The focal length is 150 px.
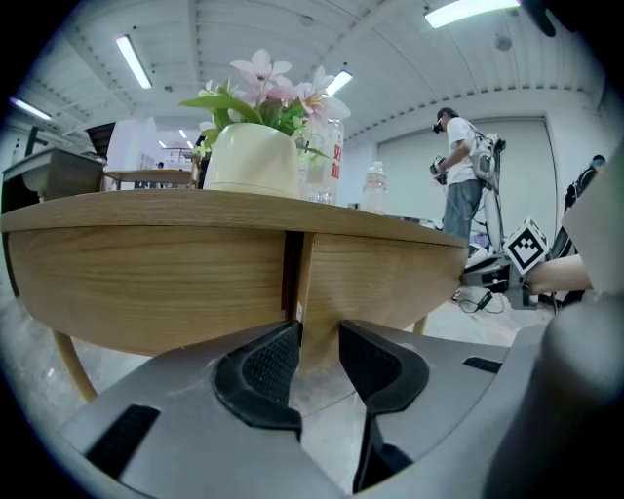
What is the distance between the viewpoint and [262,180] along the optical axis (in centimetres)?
10.9

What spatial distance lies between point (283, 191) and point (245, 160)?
1.61 inches

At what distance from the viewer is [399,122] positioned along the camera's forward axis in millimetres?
2265

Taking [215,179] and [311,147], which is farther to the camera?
[311,147]

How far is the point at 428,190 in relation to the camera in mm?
2220

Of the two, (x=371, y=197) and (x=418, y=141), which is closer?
(x=371, y=197)

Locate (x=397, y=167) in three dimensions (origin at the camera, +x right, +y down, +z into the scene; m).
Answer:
(1.774, -1.724, 2.699)

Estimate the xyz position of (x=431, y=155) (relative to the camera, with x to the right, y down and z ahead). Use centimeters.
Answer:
(218.0, -171.9, 205.7)

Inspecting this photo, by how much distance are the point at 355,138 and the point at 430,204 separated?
2665 millimetres

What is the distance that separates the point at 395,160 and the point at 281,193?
11.995 feet

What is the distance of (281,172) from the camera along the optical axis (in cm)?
12.0

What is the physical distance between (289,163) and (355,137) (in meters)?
4.521

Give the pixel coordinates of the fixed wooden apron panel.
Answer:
[146,283]

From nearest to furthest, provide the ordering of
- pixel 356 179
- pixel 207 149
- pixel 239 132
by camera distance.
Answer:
1. pixel 239 132
2. pixel 207 149
3. pixel 356 179

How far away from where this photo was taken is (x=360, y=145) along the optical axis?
10.845 ft

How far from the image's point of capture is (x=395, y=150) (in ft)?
8.784

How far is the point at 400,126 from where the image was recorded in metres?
2.292

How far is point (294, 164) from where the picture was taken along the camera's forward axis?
13.6cm
